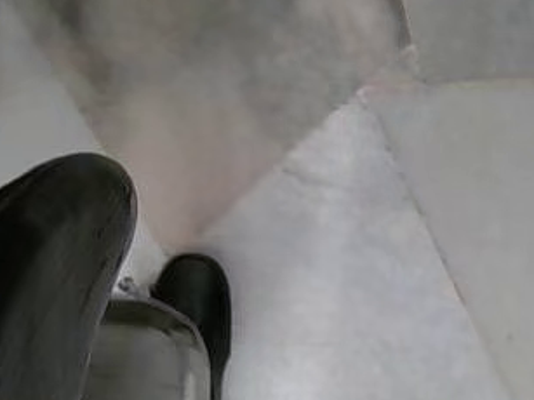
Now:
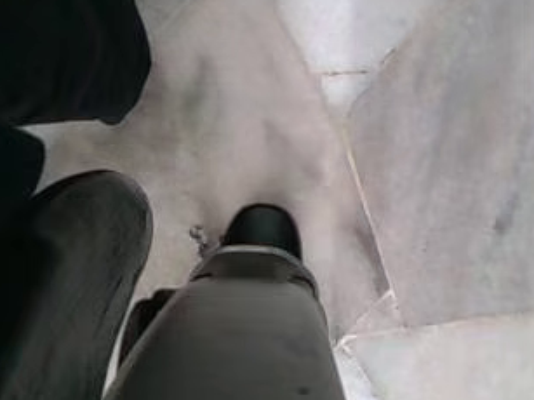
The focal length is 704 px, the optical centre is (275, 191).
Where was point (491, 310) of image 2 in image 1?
[511, 73]
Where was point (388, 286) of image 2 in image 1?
[410, 40]
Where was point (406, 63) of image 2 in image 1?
out of view
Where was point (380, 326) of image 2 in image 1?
[399, 79]
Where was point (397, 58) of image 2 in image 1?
out of view
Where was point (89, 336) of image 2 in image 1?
on the gripper
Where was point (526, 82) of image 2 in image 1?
out of view
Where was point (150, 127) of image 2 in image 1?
out of view
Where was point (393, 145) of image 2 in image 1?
out of view
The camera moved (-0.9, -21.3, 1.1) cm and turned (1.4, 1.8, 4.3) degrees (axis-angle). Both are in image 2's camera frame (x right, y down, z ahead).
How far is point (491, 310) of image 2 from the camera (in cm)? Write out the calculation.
Match in image 1: (511, 73)
Lens distortion: small
Without the rotation = (511, 73) rotated by (-1.4, -1.8, -4.3) degrees = (477, 75)
Parallax in y = 75 - 310 = -235 px
Pixels from centre = 75 - 191 = -116 px
Depth = (focal length * move down - pixels from centre * move ahead) / parallax = (704 * (-21.3) - (-116) * 1.1) / (-235) = (-14995.2 - (-127.6)) / (-235) = -14867.6 / (-235) = 63.3 cm
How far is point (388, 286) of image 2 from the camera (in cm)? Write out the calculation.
Match in image 1: (410, 40)
Lens distortion: small
Without the rotation = (410, 40) rotated by (-1.4, -1.8, -4.3) degrees = (376, 50)
Parallax in y = 50 - 286 = -236 px
Pixels from centre = 50 - 191 = -141 px
Depth = (focal length * move down - pixels from centre * move ahead) / parallax = (704 * (-21.3) - (-141) * 1.1) / (-236) = (-14995.2 - (-155.1)) / (-236) = -14840.1 / (-236) = 62.9 cm
